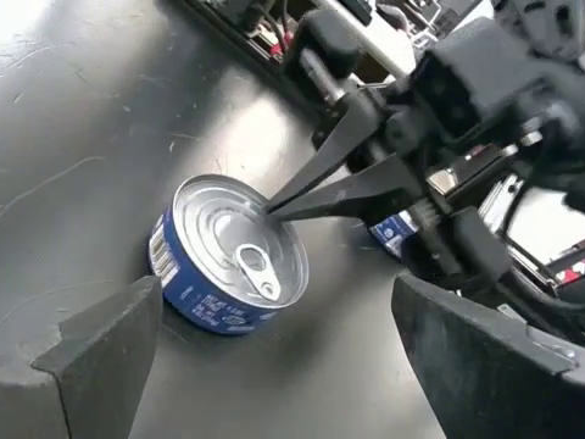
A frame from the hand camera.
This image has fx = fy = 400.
**Question:** In the real world, how wide is the blue tin at column 229, row 257? Answer in a sentence.
**Answer:** That'd be about 7.1 cm.

